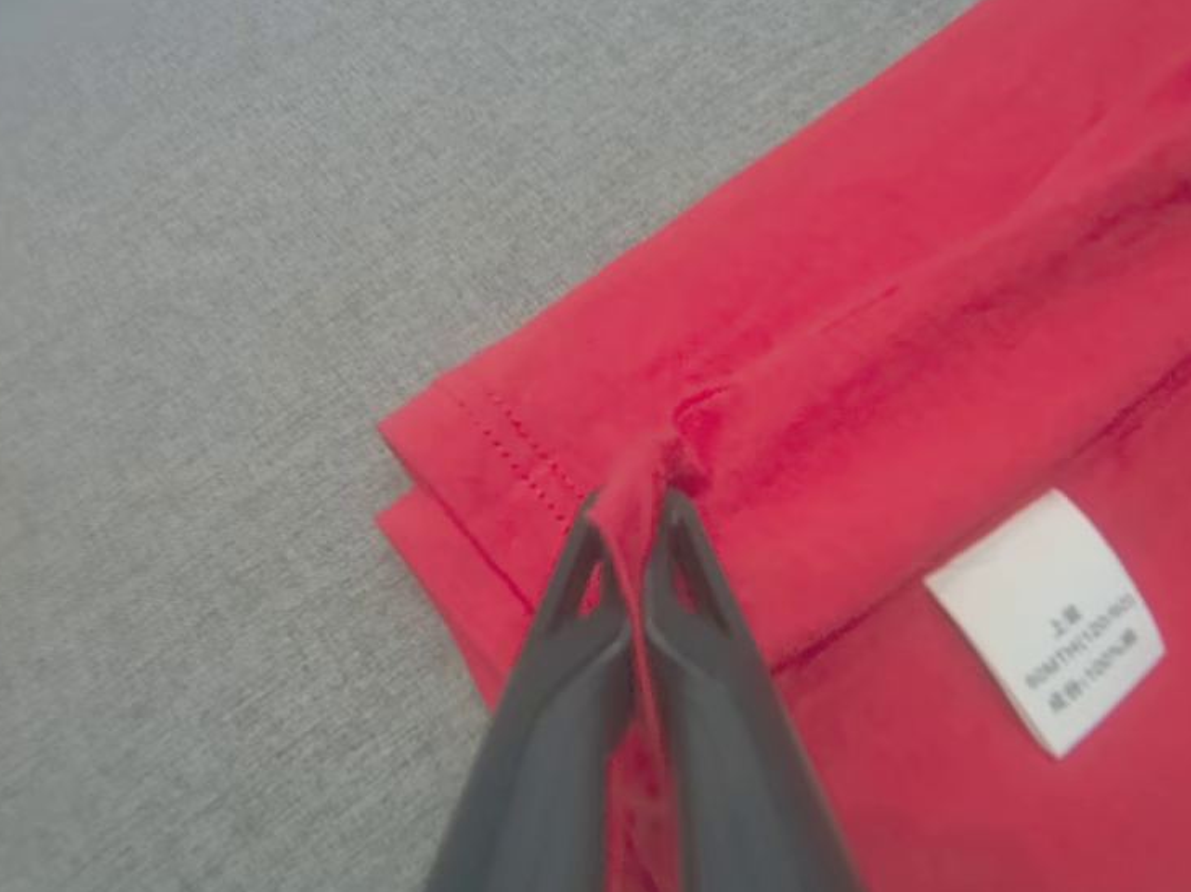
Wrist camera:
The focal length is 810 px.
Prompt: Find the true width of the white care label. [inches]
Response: Roughly 1.0 in.

